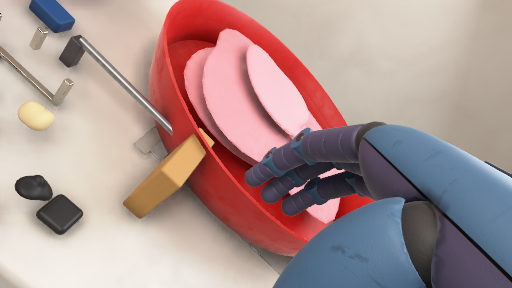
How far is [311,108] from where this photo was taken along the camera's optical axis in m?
1.233

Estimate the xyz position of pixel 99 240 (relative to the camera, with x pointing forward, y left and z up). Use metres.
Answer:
(0.474, 0.227, -0.140)

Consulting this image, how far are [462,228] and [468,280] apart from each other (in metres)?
0.011

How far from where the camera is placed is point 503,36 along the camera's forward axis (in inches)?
70.02

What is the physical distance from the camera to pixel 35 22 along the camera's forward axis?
0.602m

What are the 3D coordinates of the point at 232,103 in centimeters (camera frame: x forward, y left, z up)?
(75.3, 5.4, 9.3)

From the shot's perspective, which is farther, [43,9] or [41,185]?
[43,9]

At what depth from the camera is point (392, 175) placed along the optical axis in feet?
0.322

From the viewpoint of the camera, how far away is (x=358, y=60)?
6.672 ft

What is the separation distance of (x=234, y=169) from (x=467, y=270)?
2.359 feet

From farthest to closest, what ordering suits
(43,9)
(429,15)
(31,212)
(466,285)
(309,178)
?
(429,15), (43,9), (31,212), (309,178), (466,285)

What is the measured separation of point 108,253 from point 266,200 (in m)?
0.353

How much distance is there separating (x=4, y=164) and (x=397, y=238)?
0.518 metres

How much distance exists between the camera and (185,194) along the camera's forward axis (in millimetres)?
638

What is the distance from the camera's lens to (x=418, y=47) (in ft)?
6.273

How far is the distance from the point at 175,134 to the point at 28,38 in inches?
11.90

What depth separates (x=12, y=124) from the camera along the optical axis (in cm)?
47.4

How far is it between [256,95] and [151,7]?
0.395 metres

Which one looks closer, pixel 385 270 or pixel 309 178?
pixel 385 270

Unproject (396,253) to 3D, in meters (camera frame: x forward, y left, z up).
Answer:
(0.077, -0.033, -0.026)

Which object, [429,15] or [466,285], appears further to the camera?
[429,15]

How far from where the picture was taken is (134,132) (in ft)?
2.066

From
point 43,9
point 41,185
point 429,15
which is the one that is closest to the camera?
point 41,185
